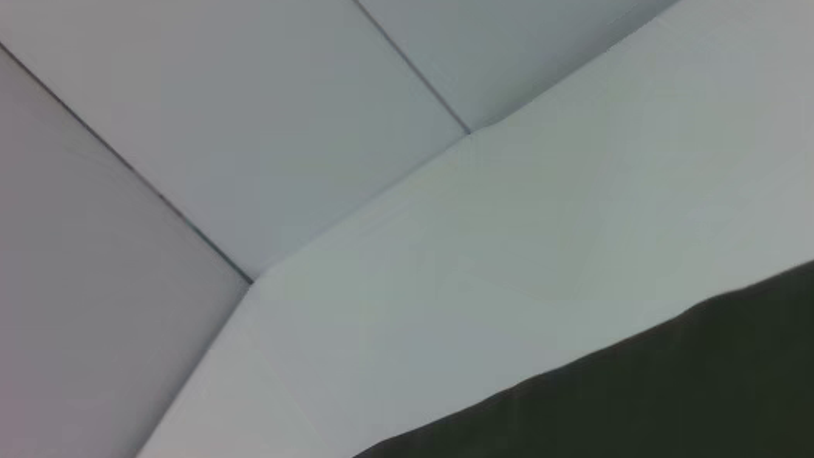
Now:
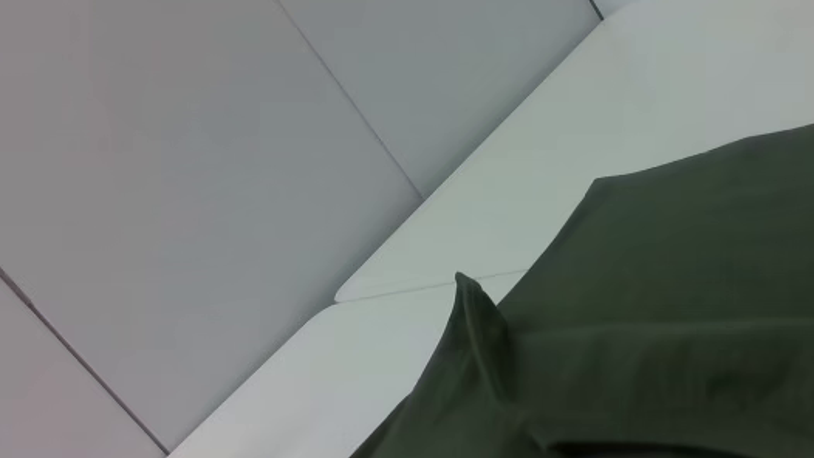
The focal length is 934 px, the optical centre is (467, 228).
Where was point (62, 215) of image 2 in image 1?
out of view
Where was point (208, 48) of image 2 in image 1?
out of view
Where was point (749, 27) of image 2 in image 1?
[382, 290]
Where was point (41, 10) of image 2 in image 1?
out of view
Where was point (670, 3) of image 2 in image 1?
[313, 260]
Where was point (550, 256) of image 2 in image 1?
out of view
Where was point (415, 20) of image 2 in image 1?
[39, 339]
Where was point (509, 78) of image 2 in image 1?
[164, 368]
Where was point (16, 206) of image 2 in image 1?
out of view
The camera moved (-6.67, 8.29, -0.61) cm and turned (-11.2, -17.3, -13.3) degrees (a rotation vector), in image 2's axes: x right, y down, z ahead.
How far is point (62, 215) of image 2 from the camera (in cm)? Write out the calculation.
Same point in image 1: out of view, so can't triangulate
Depth by eye ≈ 82.0 cm
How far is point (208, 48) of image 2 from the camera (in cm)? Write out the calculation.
Same point in image 1: out of view, so can't triangulate
Depth by eye ≈ 92.1 cm
